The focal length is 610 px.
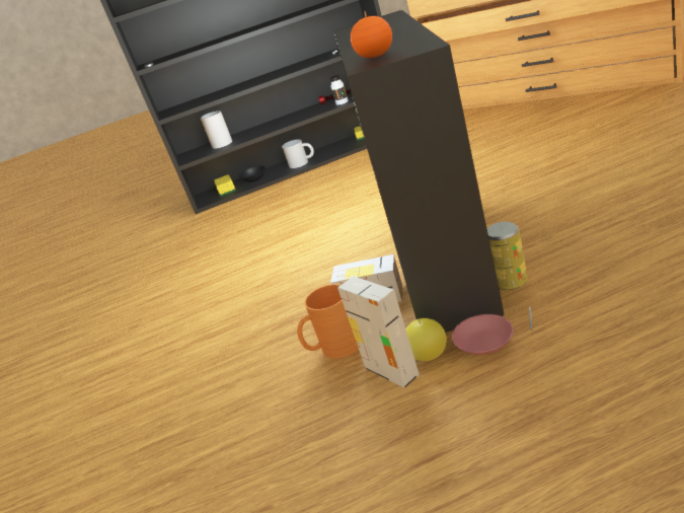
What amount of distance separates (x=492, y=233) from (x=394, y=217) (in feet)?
0.789

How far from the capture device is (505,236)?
114.1 cm

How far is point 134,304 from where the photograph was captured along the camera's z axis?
1631mm

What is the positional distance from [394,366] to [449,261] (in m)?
0.208

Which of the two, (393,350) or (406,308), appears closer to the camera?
(393,350)

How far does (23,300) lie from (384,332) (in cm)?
136.3

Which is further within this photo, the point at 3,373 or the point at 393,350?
the point at 3,373

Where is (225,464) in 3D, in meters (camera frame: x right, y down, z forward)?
(-0.191, 0.342, 1.011)

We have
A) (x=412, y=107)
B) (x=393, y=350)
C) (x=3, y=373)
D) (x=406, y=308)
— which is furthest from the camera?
(x=3, y=373)

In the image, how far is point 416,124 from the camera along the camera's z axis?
957 millimetres

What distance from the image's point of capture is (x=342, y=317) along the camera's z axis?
113.4 cm

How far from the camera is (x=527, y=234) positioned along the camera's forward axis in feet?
4.465

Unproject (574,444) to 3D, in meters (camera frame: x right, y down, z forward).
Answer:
(0.322, 0.260, 0.845)

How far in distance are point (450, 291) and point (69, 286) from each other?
50.42 inches

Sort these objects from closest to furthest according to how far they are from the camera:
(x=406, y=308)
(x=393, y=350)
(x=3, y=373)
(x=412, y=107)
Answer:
(x=412, y=107) < (x=393, y=350) < (x=406, y=308) < (x=3, y=373)

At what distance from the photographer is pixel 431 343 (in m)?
1.048

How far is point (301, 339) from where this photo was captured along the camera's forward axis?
3.762 feet

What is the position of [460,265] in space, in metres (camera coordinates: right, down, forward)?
(0.210, 0.015, 1.078)

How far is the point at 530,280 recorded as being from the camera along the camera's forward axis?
3.964 ft

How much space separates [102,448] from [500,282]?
0.814m

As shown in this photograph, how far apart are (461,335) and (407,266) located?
0.163 metres

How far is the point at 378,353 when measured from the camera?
1049 millimetres

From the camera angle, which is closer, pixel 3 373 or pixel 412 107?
pixel 412 107
